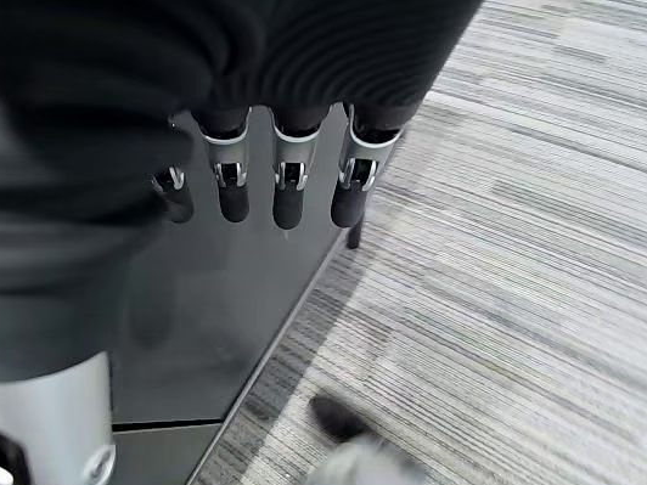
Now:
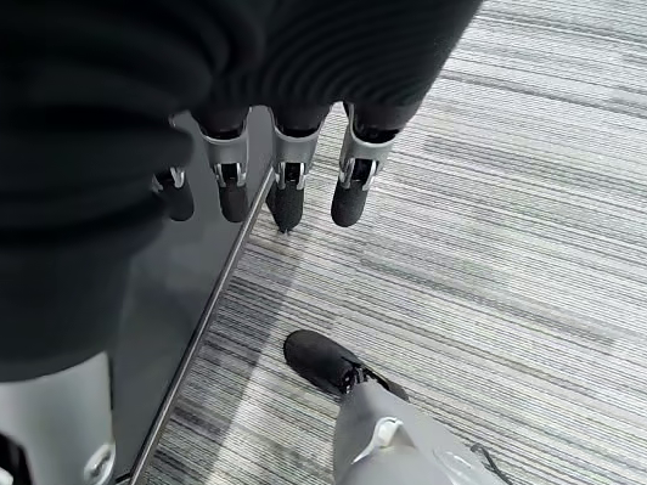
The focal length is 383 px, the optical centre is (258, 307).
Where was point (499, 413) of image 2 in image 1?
[543, 445]
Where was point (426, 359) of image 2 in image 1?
[476, 383]
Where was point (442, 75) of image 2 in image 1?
[515, 130]
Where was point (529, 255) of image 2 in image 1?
[584, 301]
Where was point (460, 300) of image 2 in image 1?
[514, 333]
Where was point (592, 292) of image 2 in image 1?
[643, 343]
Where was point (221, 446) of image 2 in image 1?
[268, 434]
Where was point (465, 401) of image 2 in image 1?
[510, 429]
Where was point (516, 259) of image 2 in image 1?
[571, 303]
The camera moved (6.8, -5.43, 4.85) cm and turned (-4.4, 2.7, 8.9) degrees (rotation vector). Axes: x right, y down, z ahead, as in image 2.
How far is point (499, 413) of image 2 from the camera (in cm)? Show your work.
In image 1: (543, 445)
Lens distortion: small
Corrected for the turn = (543, 445) rotated by (4.4, -2.7, -8.9) degrees = (525, 367)
Disparity in y = 367 − 413 = -46 px
Pixels from centre = 367 − 307 = 60 px
Depth = (focal length × move down − pixels from centre × move ahead) ÷ disparity = (383 × (-5.43) − 60 × 4.85) ÷ (-46) = (-2079.69 − 291) ÷ (-46) = -2370.69 ÷ (-46) = 51.5 cm
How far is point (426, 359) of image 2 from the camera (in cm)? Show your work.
In image 1: (476, 383)
Lens distortion: small
Corrected for the turn = (476, 383) rotated by (4.4, -2.7, -8.9) degrees = (458, 319)
Disparity in y = 319 − 359 = -40 px
Pixels from centre = 319 − 307 = 12 px
Depth = (focal length × move down − pixels from centre × move ahead) ÷ disparity = (383 × (-5.43) − 12 × 4.85) ÷ (-40) = (-2079.69 − 58.2) ÷ (-40) = -2137.89 ÷ (-40) = 53.4 cm
